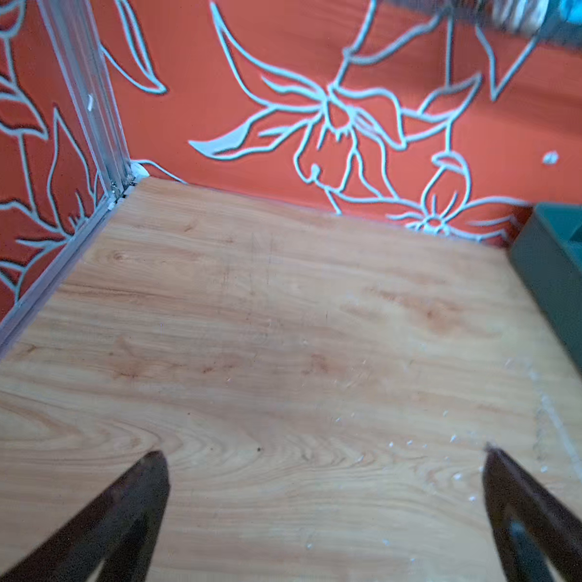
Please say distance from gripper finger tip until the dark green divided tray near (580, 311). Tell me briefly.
Around 42.9 cm, I'd say.
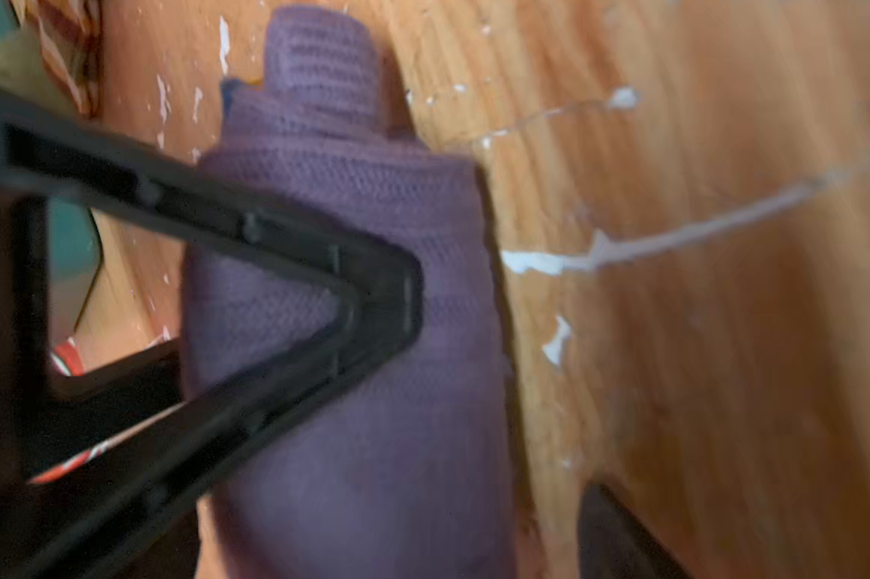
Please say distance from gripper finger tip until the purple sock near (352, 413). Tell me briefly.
Around 2.2 cm, I'd say.
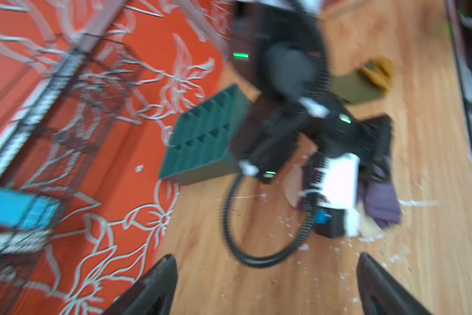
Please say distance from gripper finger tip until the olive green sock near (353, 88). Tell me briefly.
Around 41.0 cm, I'd say.
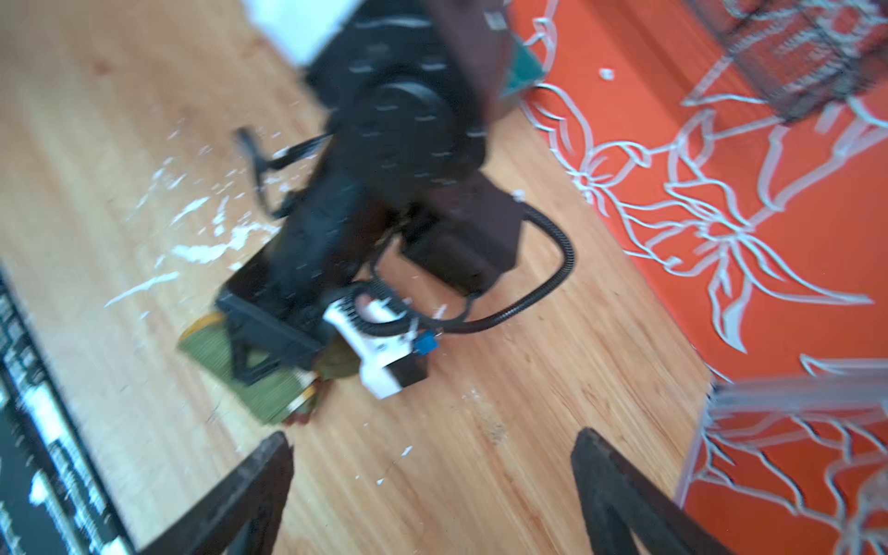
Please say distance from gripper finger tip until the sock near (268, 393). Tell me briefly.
Around 19.6 cm, I'd say.
